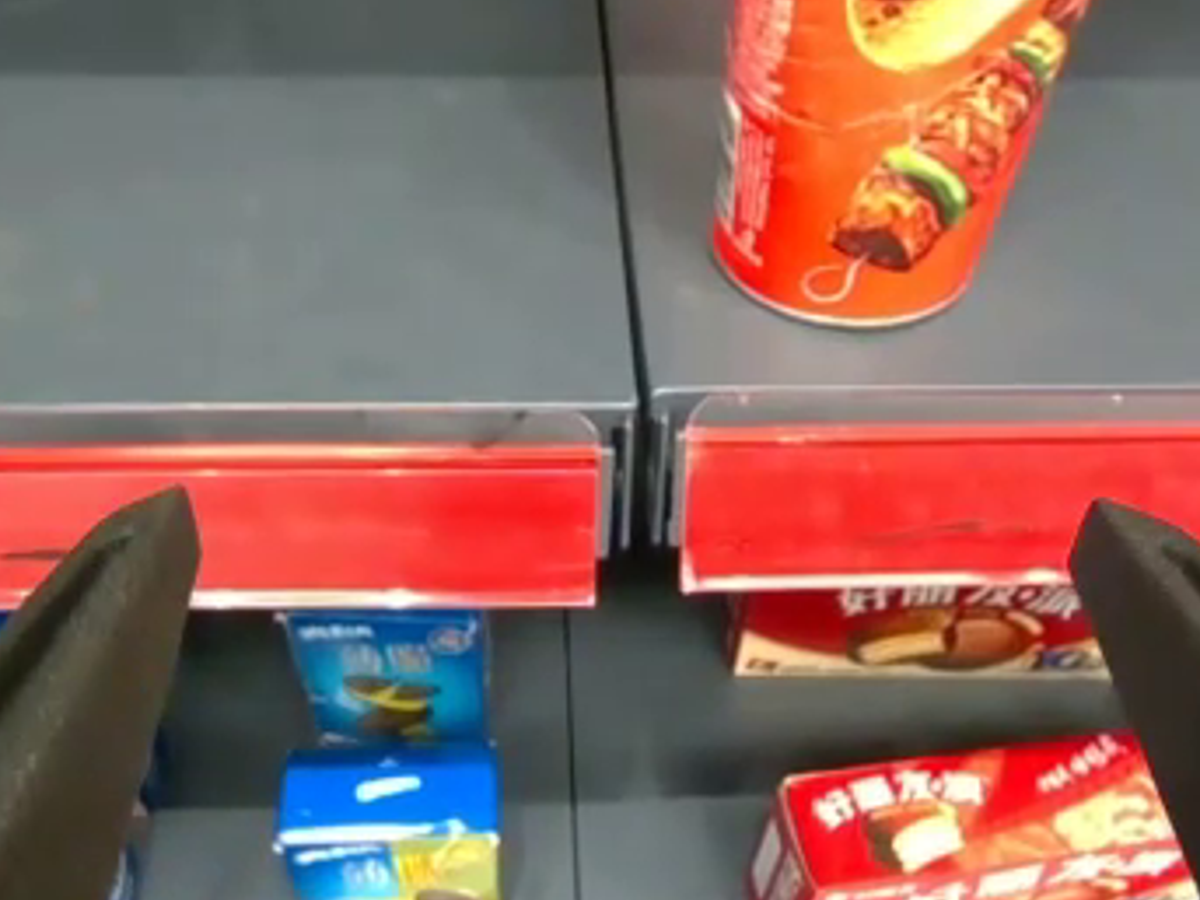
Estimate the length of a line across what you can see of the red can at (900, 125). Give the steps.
Real size ≈ 6.8 cm
Endpoints: (727, 112), (1034, 135)
Size in the image = √((1034 - 727)² + (135 - 112)²) = 308 px
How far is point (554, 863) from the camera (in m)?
0.61
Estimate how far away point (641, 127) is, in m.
0.35
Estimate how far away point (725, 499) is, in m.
0.27
